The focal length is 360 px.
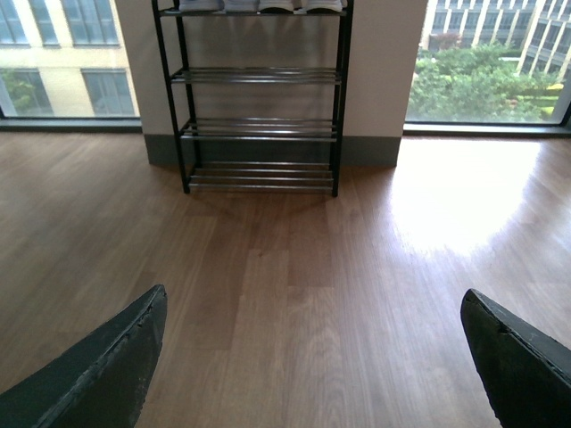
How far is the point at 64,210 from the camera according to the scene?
110.0 centimetres

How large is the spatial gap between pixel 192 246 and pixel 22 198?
675 mm

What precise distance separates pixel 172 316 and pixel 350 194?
0.70m

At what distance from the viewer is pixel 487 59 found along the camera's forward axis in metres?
1.47

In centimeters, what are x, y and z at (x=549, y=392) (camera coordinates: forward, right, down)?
(7.0, 5.2, 3.5)

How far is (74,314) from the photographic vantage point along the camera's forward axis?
746 millimetres

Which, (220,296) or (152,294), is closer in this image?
(152,294)

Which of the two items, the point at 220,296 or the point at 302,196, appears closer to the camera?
the point at 220,296

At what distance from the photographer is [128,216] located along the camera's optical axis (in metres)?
1.07

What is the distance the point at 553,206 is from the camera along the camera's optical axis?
113.0 centimetres

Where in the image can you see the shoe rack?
(260, 98)

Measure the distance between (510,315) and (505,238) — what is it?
1.06 meters

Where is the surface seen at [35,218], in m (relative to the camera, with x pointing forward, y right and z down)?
(1.066, -0.759, -0.001)

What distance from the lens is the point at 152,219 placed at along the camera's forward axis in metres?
1.06

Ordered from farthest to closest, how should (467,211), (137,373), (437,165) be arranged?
(437,165)
(467,211)
(137,373)

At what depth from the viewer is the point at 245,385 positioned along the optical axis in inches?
24.40

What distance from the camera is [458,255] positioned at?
918mm

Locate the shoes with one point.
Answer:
(263, 6)

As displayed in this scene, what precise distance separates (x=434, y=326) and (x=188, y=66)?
104.0 centimetres
